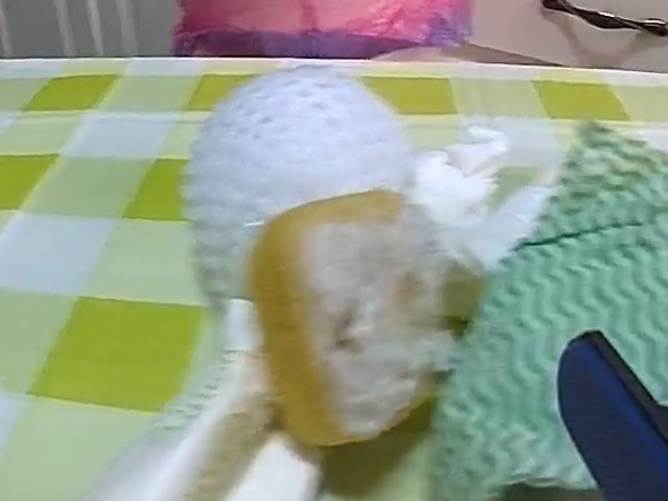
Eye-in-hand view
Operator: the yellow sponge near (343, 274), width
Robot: 4.9 centimetres
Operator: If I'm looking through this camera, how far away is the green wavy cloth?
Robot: 18.0 centimetres
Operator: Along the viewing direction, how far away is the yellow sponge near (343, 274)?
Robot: 16.8 centimetres
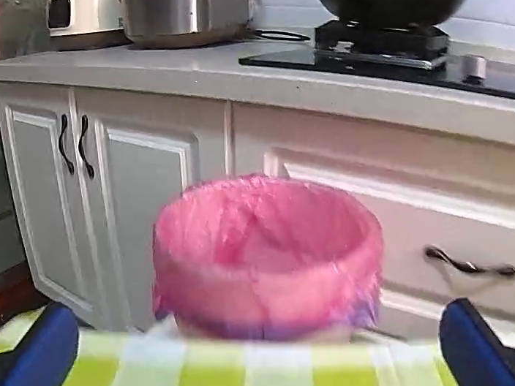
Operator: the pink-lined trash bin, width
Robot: 22.3 centimetres
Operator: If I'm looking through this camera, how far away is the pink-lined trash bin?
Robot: 61.1 centimetres
